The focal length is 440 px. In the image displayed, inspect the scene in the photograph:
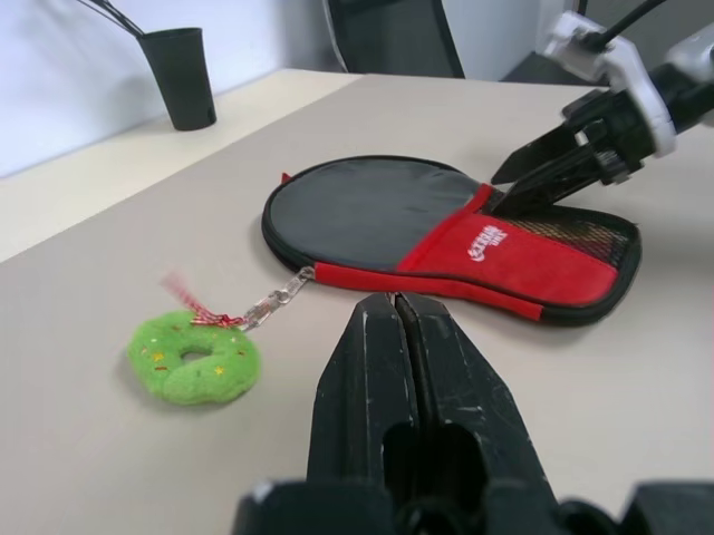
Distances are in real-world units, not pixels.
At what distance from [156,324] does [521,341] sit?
0.20m

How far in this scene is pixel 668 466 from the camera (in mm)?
177

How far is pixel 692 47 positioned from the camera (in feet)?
0.86

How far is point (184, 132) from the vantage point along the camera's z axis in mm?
564

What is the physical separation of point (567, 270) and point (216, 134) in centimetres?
44.6

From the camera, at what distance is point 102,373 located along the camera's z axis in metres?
0.23

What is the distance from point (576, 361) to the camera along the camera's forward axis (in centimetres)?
22.2

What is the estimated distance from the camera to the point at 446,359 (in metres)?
0.07

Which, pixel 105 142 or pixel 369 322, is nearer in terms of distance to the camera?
pixel 369 322

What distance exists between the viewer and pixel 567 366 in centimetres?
22.0

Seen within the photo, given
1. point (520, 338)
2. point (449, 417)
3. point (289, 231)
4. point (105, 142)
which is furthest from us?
point (105, 142)

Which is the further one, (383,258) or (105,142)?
(105,142)

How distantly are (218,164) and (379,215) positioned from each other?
0.698 feet

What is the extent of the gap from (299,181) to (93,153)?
0.30 m

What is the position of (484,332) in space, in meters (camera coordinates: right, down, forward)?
(0.071, 0.034, 0.245)

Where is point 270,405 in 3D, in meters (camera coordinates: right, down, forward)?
(-0.042, 0.066, 0.216)

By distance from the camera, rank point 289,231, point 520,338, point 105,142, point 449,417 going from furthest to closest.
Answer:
point 105,142
point 289,231
point 520,338
point 449,417

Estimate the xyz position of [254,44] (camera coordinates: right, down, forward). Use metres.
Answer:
(-0.175, -0.393, 0.756)

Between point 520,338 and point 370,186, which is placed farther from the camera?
point 370,186

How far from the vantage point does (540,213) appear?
1.055 ft

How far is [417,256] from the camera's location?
0.29 m

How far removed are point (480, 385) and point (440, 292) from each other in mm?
206

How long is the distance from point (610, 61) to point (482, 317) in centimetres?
18.1
